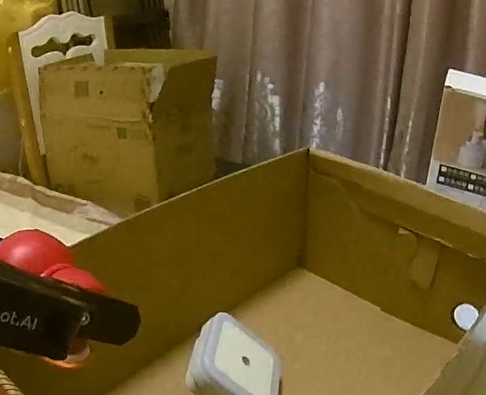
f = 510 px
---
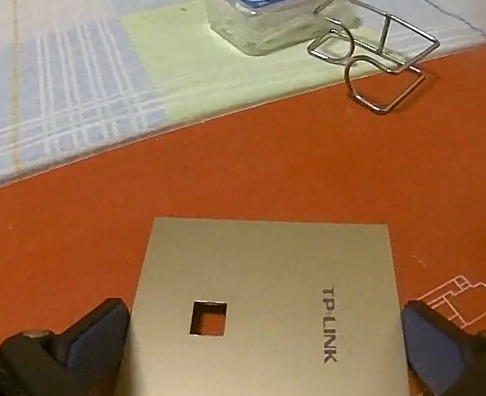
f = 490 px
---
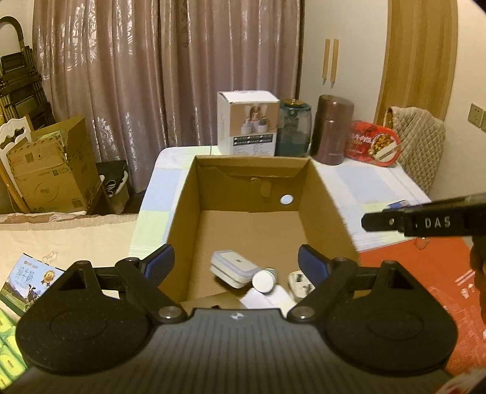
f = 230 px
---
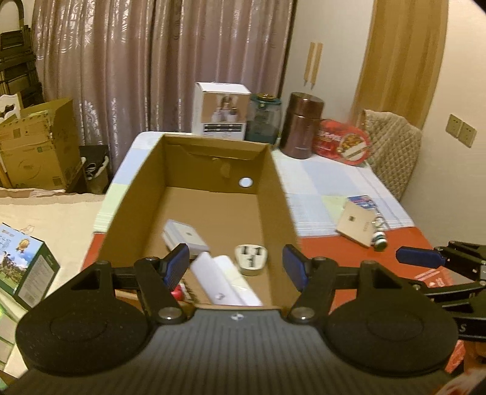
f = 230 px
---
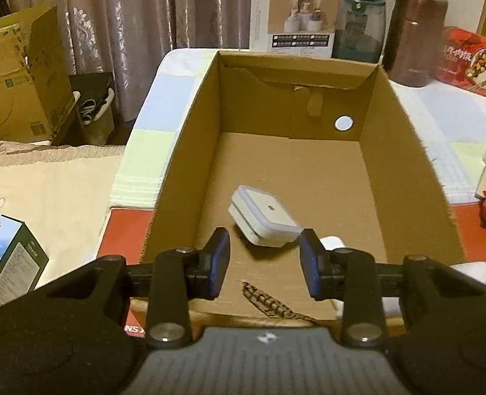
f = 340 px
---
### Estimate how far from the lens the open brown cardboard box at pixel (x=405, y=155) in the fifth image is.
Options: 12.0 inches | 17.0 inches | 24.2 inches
12.0 inches

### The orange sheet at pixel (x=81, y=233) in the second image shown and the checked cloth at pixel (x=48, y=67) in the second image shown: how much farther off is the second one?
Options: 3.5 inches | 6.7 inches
3.5 inches

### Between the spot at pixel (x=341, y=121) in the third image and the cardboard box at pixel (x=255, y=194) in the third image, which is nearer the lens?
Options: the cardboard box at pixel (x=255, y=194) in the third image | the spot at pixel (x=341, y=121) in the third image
the cardboard box at pixel (x=255, y=194) in the third image

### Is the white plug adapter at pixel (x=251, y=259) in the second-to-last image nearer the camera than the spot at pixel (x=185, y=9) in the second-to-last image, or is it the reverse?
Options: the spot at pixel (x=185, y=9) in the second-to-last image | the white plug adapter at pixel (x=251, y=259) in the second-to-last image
the white plug adapter at pixel (x=251, y=259) in the second-to-last image

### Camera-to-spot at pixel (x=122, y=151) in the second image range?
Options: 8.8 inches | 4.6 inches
8.8 inches

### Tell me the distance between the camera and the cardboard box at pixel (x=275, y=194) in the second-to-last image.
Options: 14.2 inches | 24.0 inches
14.2 inches

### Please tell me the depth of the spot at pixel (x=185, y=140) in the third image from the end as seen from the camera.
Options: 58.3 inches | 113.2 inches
58.3 inches

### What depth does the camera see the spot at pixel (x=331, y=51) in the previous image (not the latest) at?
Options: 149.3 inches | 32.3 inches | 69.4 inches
32.3 inches

